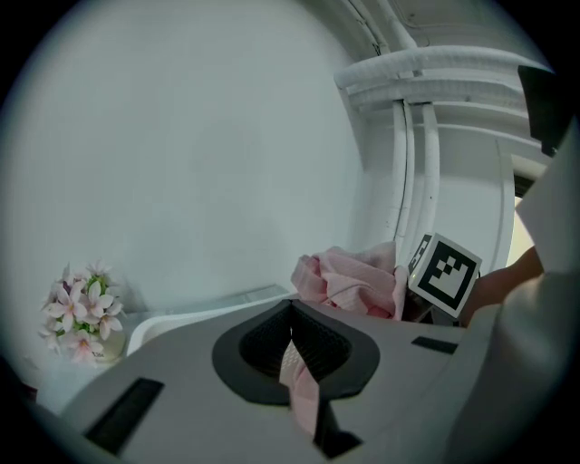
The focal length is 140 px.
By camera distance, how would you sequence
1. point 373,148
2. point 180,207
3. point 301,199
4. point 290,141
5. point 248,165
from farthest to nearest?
1. point 373,148
2. point 301,199
3. point 290,141
4. point 248,165
5. point 180,207

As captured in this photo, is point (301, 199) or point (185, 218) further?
point (301, 199)

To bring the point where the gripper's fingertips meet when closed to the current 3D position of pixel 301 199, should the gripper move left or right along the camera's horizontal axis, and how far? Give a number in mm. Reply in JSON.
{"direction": "right", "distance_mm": 40}

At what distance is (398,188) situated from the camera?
24.43 inches

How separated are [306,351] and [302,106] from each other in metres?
0.747

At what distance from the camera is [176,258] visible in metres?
0.327

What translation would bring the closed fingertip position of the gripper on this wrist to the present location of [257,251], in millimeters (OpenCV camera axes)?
(-131, 19, 397)

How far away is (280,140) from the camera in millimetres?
455

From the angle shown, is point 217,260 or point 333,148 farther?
point 333,148

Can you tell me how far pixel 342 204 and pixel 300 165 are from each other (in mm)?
412

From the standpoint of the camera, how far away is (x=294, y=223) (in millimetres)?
594

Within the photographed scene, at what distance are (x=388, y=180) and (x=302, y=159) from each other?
0.743 metres

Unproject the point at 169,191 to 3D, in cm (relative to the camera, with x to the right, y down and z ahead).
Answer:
(-31.5, -10.7, 28.2)

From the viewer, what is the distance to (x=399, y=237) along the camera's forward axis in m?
0.624

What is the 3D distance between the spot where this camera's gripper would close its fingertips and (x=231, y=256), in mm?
395

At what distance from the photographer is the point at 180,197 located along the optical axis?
30.4 centimetres

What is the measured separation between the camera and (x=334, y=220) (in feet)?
2.630

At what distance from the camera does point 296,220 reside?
0.601 metres

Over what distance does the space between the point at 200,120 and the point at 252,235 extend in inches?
15.68

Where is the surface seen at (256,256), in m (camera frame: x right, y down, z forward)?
(-0.130, 0.090, 0.506)

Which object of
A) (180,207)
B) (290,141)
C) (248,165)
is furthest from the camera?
(290,141)

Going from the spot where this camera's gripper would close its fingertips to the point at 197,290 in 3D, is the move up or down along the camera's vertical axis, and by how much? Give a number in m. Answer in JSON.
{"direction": "down", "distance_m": 0.140}

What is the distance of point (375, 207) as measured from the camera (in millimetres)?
922

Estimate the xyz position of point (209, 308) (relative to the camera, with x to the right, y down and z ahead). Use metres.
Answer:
(-0.292, 0.277, 0.418)

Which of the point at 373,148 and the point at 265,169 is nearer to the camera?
the point at 265,169

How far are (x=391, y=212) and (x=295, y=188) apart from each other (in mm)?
547

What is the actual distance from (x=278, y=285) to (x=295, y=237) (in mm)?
238
